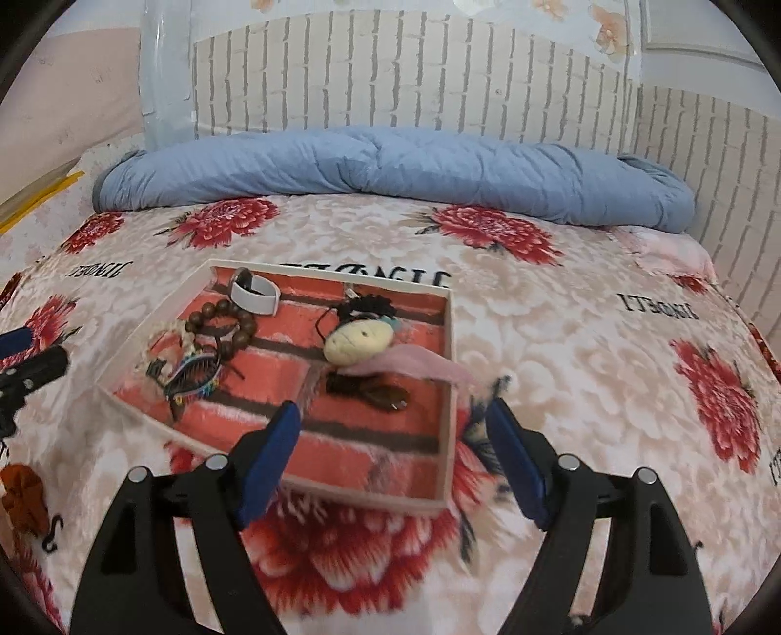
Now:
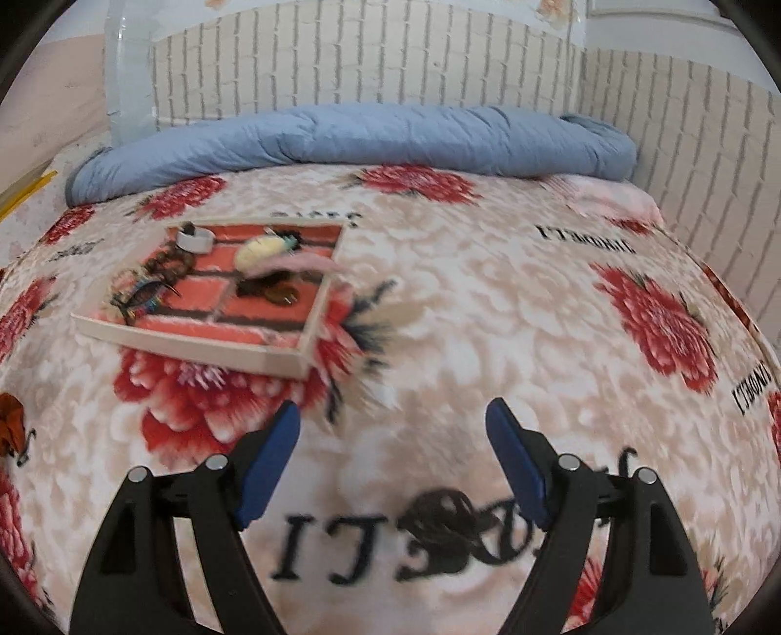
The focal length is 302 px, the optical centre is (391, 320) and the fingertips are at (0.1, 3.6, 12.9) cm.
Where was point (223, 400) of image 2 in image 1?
[330, 539]
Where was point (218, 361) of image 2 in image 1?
[319, 492]
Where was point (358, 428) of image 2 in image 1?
[492, 563]
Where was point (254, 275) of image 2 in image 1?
[354, 373]
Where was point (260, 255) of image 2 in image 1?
[366, 352]
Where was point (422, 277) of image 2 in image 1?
[535, 371]
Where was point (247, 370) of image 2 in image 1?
[359, 505]
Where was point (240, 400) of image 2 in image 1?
[354, 541]
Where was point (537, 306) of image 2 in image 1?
[641, 406]
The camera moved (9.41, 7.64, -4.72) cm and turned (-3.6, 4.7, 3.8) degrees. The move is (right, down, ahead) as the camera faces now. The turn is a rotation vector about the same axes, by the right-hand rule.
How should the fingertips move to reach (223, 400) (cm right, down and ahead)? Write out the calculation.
In image 1: (330, 539)
Lens distortion: too large to triangulate
Estimated depth ≈ 21.5 cm
Right of the camera ≈ -13.8 cm
Down from the camera ≈ 6.6 cm
Offset = (right, down, depth) - fingertips = (-13.8, 6.6, 21.5) - (0.1, 3.6, 12.9) = (-13.9, 3.0, 8.6) cm
Between the fingers? no
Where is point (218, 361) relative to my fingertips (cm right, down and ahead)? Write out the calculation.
In image 1: (319, 492)
Lens distortion: too large to triangulate
Estimated depth ≈ 22.4 cm
Right of the camera ≈ -14.7 cm
Down from the camera ≈ 3.4 cm
Offset = (right, down, depth) - fingertips = (-14.7, 3.4, 22.4) - (0.1, 3.6, 12.9) = (-14.8, -0.2, 9.5) cm
Between the fingers? no
